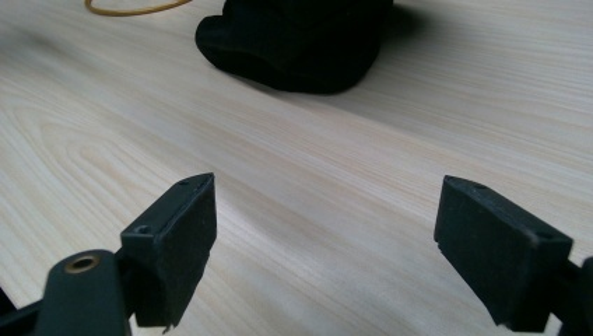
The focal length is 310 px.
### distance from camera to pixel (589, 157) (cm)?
Roughly 16.8 cm.

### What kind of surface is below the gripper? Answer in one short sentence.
It is a flat, pale surface that looks like wood.

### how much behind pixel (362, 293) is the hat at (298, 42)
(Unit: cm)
Roughly 7.1 cm.

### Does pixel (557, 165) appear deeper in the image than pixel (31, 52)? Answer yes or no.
No.

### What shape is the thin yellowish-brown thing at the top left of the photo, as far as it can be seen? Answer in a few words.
A thin, curved loop

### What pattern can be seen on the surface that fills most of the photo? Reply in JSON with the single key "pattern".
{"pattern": "wood grain"}

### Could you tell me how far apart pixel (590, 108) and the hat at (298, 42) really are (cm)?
Roughly 19.3 cm.

